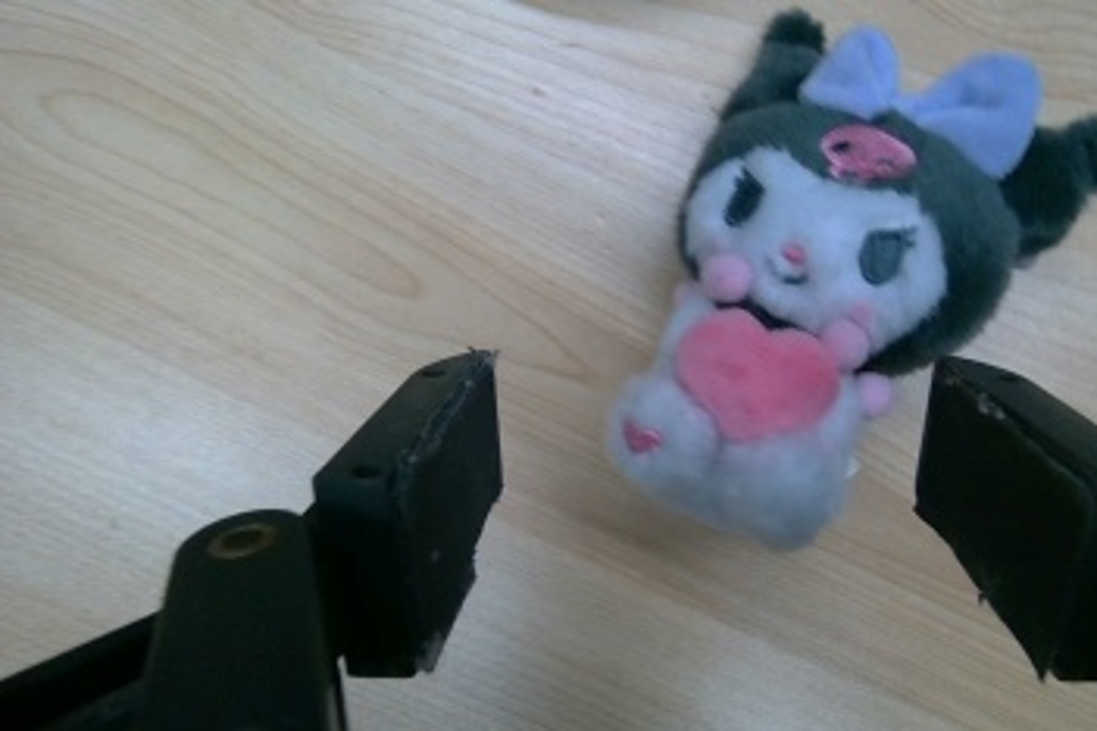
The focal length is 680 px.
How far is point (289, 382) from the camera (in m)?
0.168
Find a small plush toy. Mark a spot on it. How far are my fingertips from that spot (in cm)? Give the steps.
Where the fingertips would meet: pixel (708, 414), depth ≈ 11.2 cm
Small plush toy: pixel (873, 198), depth ≈ 13.2 cm
Ahead = object depth − fingertip depth = 13.2 − 11.2 = 2.0 cm
Right of the fingertips ≈ 3.4 cm
Down from the fingertips ≈ -4.1 cm
Distance = √(ahead² + right² + down²) = √(2.0² + 3.4² + (-4.1)²) = 5.7 cm
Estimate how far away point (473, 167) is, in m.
0.176
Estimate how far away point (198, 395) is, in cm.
16.6
